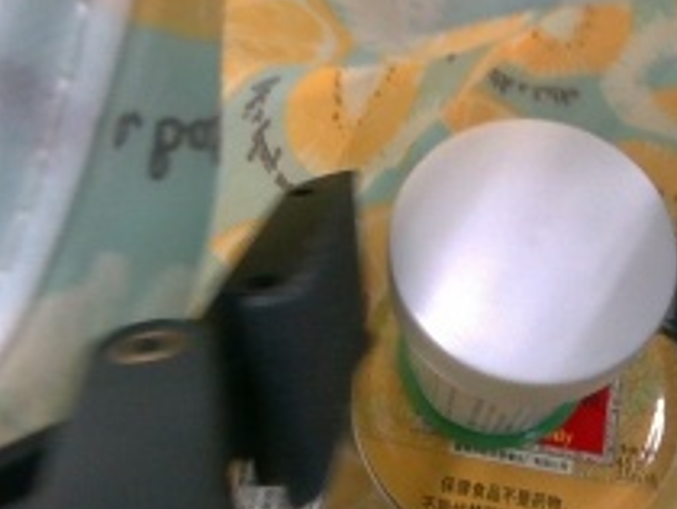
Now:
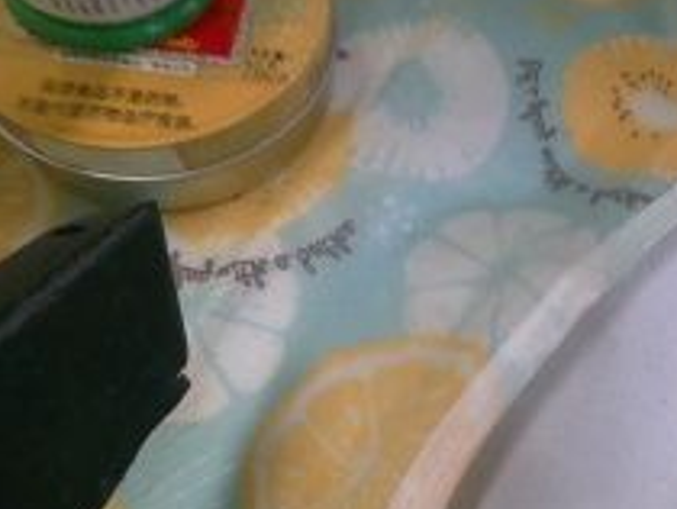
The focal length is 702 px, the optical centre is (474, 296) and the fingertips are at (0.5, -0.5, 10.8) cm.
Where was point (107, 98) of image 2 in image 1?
[500, 499]
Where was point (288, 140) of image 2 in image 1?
out of view
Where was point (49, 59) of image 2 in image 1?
[445, 452]
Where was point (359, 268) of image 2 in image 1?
out of view
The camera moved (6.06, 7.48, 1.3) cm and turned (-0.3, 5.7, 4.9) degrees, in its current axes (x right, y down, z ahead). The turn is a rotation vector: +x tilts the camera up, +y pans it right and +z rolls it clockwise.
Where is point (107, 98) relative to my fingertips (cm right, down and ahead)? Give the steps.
Same point in image 1: (500, 499)
Lens distortion: small
Without the rotation = (500, 499) rotated by (0.3, -5.7, -4.9) degrees = (447, 495)
Shift in y = 495 - 98 = 397 px
Pixels from centre = 495 - 296 = 199 px
Depth = (focal length · move down - pixels from centre · move ahead) / shift = (702 · 7.48 - 199 · 1.3) / 397 = (5250.96 - 258.7) / 397 = 4992.26 / 397 = 12.6 cm
Right of the camera = (x - centre x) · depth / focal length = (107 - 474) · 12.6 / 702 = -6.6 cm
Down from the camera = (y - centre y) · depth / focal length = (98 - 296) · 12.6 / 702 = -3.6 cm
Offset = (right, down, depth) - fingertips = (-6.6, -3.6, 12.6) - (0.5, -0.5, 10.8) = (-7.1, -3.1, 1.8) cm
Between the fingers? no
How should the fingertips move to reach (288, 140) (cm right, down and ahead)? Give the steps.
Same point in image 1: out of view, so can't triangulate
Estimated depth ≈ 14.1 cm
Right of the camera = (x - centre x) · depth / focal length = (288 - 474) · 14.1 / 702 = -3.7 cm
Down from the camera = (y - centre y) · depth / focal length = (140 - 296) · 14.1 / 702 = -3.1 cm
Offset = (right, down, depth) - fingertips = (-3.7, -3.1, 14.1) - (0.5, -0.5, 10.8) = (-4.2, -2.6, 3.3) cm
Between the fingers? no
